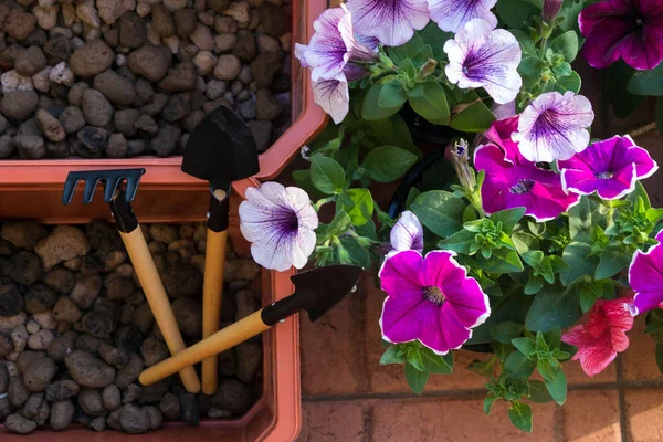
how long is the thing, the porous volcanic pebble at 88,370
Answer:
Approximately 3.9 cm.
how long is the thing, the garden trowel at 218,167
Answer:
Approximately 19.5 cm.
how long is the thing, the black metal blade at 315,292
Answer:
Approximately 7.5 cm.
